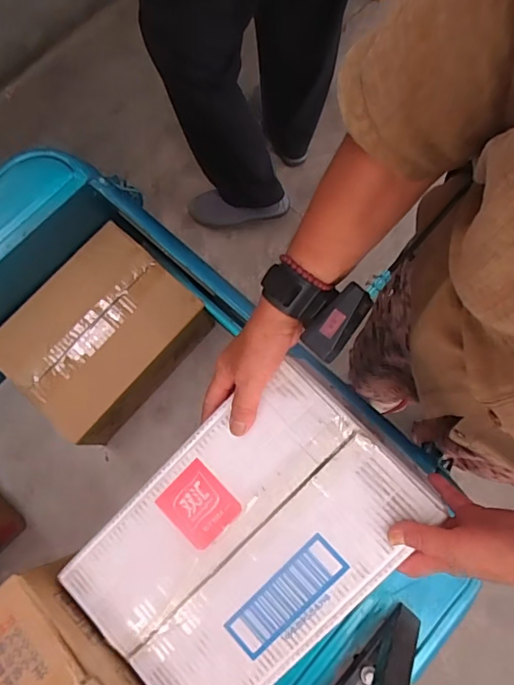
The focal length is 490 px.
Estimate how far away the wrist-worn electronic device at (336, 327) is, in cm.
43.7
